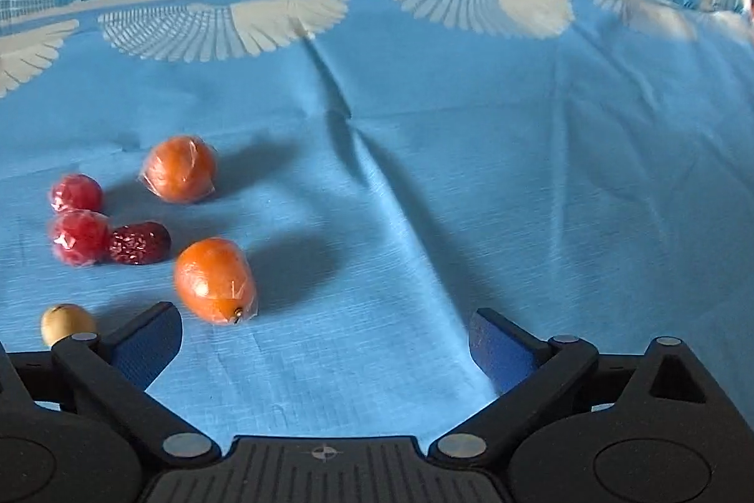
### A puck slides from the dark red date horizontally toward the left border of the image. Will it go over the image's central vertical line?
No

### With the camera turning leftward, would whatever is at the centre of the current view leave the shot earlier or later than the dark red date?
Earlier

